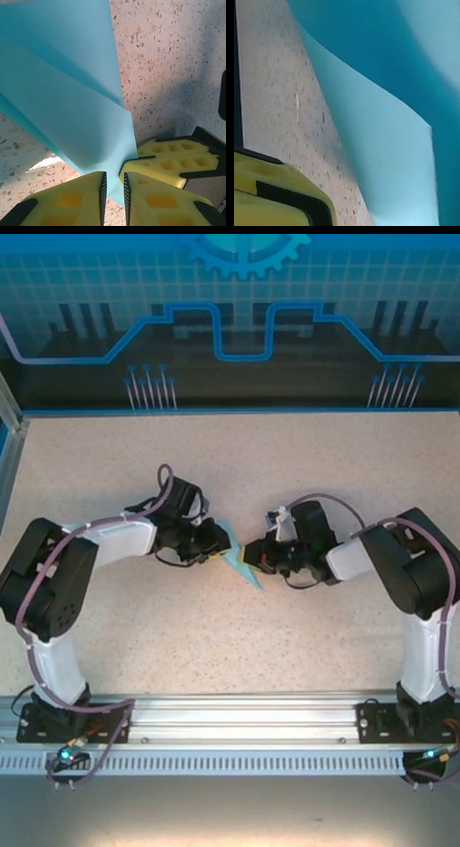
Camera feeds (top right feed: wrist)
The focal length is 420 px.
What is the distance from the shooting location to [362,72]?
0.427ft

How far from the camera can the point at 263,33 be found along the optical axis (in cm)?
38.0

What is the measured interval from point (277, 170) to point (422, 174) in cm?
4.7

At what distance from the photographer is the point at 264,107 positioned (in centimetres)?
40.0

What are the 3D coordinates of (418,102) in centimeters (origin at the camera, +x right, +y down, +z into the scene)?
(1.8, -0.3, 10.7)

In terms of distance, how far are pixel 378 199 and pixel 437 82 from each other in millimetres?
49

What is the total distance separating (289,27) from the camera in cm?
27.8

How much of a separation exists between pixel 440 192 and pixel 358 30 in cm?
6.1

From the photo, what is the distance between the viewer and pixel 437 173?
99 millimetres

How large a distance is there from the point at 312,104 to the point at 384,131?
117 mm

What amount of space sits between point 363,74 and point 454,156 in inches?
1.82

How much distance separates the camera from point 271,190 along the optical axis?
0.116 metres

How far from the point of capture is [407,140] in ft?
0.368

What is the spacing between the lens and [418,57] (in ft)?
0.349

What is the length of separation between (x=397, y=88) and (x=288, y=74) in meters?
0.184

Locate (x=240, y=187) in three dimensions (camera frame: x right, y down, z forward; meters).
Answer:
(-0.028, 0.020, 0.120)

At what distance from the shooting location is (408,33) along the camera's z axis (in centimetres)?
11.1

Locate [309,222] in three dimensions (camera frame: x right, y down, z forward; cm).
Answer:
(-0.8, 2.5, 9.9)
